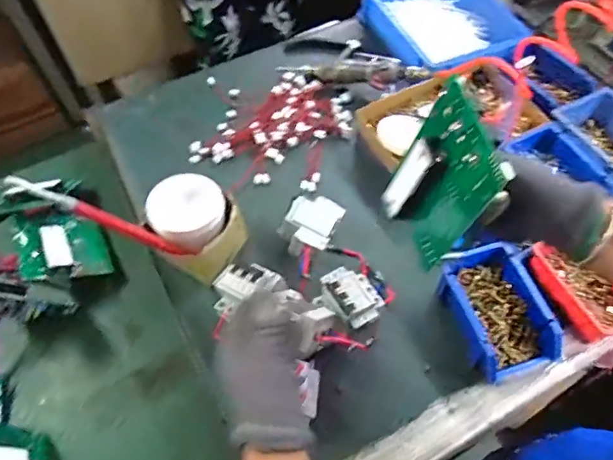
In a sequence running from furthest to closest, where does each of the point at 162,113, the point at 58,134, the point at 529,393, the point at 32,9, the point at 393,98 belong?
1. the point at 58,134
2. the point at 32,9
3. the point at 162,113
4. the point at 393,98
5. the point at 529,393

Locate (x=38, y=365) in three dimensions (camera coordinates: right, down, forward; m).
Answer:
(-0.373, 0.190, 0.715)

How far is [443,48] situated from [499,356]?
0.693m

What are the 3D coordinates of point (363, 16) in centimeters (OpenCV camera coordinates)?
(11.3, -42.1, 99.0)

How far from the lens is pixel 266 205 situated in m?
0.786

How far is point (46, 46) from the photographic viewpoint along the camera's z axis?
5.302 ft

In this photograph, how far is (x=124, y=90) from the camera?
1.779m

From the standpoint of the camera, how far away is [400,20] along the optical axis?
1045 millimetres

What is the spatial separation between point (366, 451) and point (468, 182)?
0.358 meters

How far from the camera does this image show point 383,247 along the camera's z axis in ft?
2.404

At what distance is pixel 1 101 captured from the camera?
5.803 ft

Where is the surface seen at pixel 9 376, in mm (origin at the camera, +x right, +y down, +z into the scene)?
(-408, 201, 707)

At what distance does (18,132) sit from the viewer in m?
1.818

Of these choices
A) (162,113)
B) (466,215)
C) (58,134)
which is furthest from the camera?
(58,134)

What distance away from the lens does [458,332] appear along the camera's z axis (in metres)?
0.642

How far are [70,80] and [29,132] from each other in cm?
28.0

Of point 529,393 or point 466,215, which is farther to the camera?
point 529,393

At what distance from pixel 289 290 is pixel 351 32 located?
61.5cm

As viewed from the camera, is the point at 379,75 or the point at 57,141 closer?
the point at 379,75

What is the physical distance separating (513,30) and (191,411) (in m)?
0.860

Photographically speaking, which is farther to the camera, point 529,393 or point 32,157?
point 32,157

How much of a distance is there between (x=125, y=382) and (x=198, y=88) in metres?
0.540

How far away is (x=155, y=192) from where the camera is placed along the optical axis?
2.186 ft
